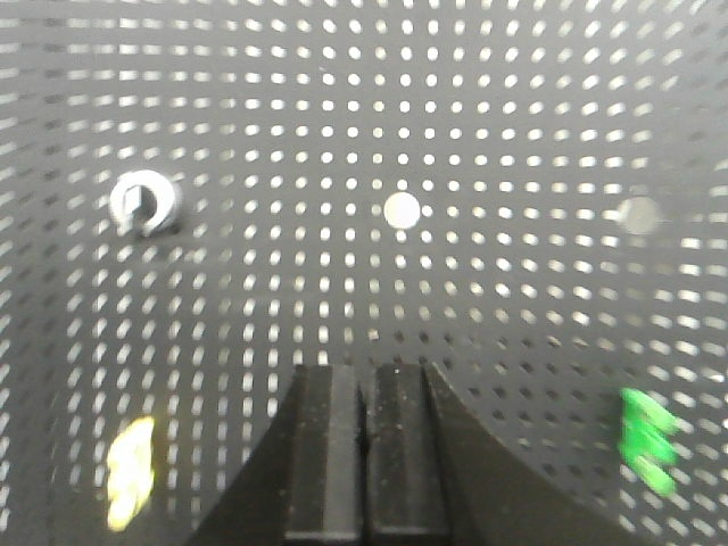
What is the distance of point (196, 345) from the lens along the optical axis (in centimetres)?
36.0

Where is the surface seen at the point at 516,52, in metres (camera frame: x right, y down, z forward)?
(0.093, -0.124, 0.342)

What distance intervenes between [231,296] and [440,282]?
5.21 inches

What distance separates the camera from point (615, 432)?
0.35 metres

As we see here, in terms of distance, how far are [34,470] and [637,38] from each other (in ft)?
1.52

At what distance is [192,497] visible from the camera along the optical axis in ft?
1.20

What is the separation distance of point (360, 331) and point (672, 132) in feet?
0.74

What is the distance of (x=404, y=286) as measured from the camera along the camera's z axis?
354 millimetres

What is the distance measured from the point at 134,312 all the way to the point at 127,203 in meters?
0.07

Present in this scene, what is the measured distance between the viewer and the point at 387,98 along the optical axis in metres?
0.35

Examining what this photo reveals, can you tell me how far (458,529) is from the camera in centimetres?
6.6

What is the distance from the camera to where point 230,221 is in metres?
0.35

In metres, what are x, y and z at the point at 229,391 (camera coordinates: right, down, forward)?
(-0.086, 0.086, 0.361)

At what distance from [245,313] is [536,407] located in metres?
0.19

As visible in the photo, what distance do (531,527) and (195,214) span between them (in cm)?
32.5

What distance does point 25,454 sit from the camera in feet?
1.21

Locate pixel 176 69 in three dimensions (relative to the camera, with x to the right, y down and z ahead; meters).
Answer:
(-0.116, -0.117, 0.354)

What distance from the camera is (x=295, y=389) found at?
0.336ft
